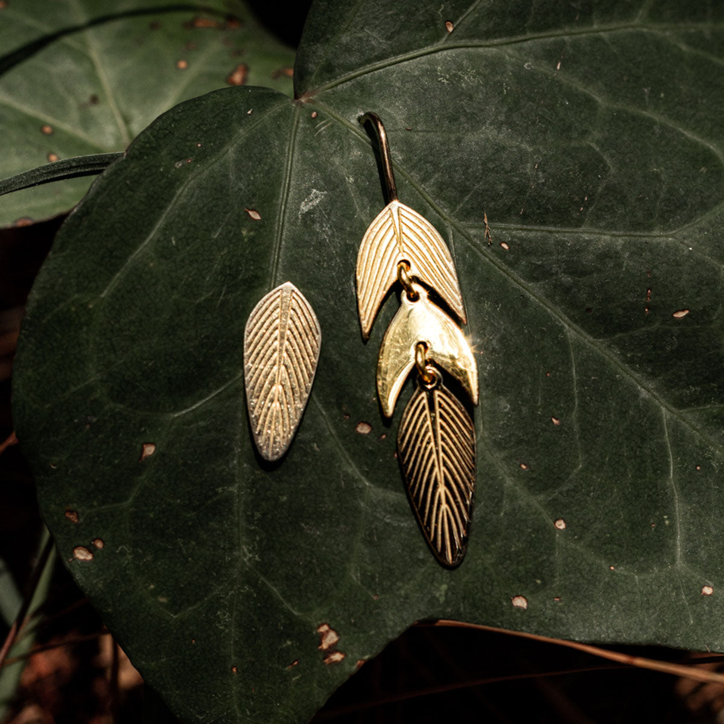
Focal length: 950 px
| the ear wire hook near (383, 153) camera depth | 0.103 meters |
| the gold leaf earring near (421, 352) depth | 0.105 meters |
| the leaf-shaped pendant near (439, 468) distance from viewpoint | 0.105 meters |
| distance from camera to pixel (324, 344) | 0.106 meters |
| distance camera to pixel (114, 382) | 0.104 meters |
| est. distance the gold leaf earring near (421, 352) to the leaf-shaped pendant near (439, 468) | 0.013 meters |
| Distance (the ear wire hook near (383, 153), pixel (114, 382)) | 0.038 meters |
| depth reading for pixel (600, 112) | 0.110 meters |
